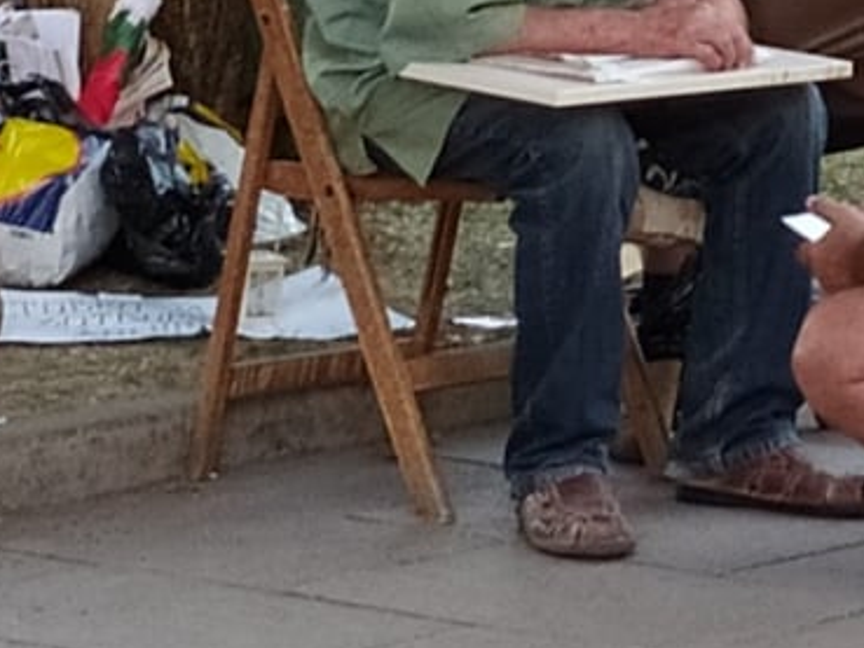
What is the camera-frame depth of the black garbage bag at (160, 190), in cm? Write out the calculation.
Opposite edges: (175, 110), (175, 290)
Real size parallel to the image plane ≈ 30.3 cm
Size in the image = 290 − 110 = 180 px
Focal length ≈ 7480 px
Distance from the camera = focal length × real size / size in the image = 7480 × 30.3 / 180 = 1259.1 cm
